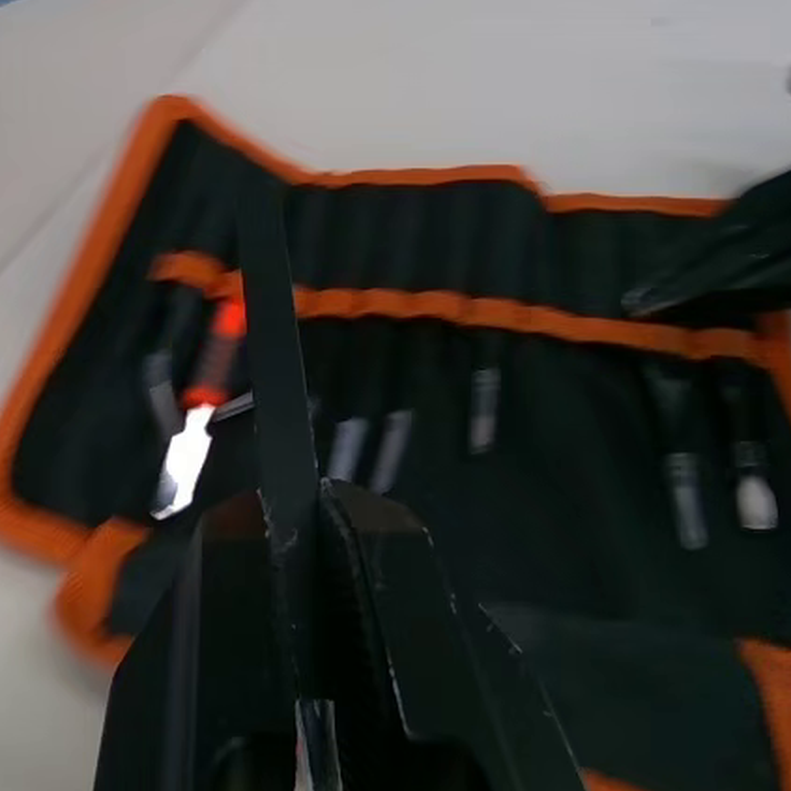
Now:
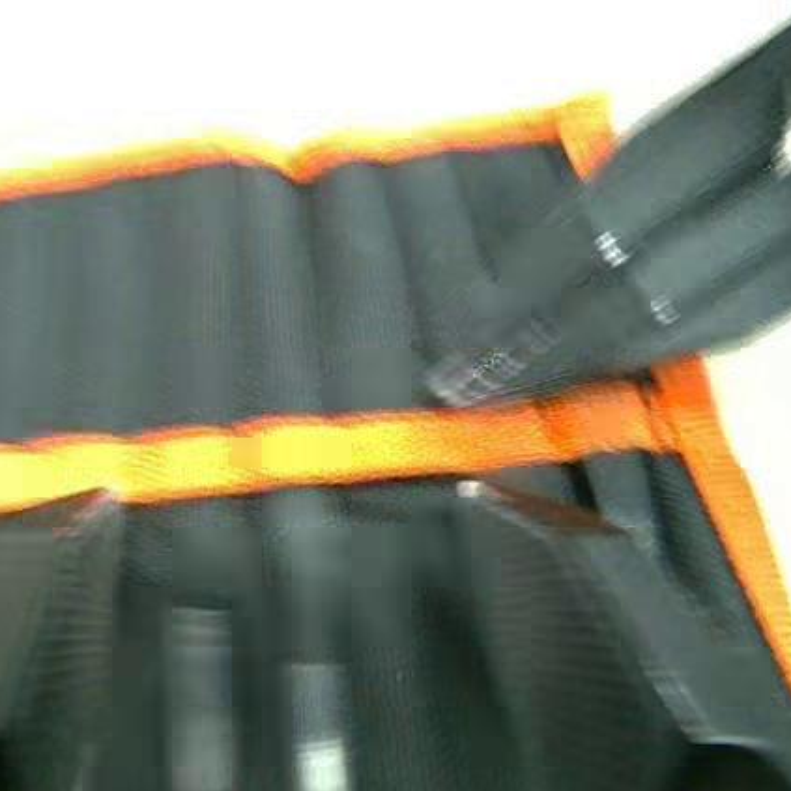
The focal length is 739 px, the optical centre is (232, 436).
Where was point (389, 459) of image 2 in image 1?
[599, 326]
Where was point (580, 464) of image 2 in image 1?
[705, 363]
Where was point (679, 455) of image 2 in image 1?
[771, 370]
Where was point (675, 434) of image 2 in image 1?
[764, 359]
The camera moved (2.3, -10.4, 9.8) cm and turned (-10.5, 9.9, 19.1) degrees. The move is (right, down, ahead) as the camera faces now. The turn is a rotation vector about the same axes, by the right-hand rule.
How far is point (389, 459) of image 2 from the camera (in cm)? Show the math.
In image 1: (599, 326)
Lens distortion: small
Without the rotation = (599, 326) rotated by (10.5, -9.9, -19.1) degrees = (392, 101)
Parallax in y = 101 − 459 = -358 px
Pixels from centre = 101 − 436 = -335 px
Depth = (focal length × move down − pixels from centre × move ahead) / parallax = (739 × (-10.4) − (-335) × 9.8) / (-358) = (-7685.6 − (-3283)) / (-358) = -4402.6 / (-358) = 12.3 cm
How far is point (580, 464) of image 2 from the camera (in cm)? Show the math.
In image 1: (705, 363)
Lens distortion: small
Without the rotation = (705, 363) rotated by (10.5, -9.9, -19.1) degrees = (494, 109)
Parallax in y = 109 − 464 = -355 px
Pixels from centre = 109 − 436 = -327 px
Depth = (focal length × move down − pixels from centre × move ahead) / parallax = (739 × (-10.4) − (-327) × 9.8) / (-355) = (-7685.6 − (-3204.6)) / (-355) = -4481 / (-355) = 12.6 cm
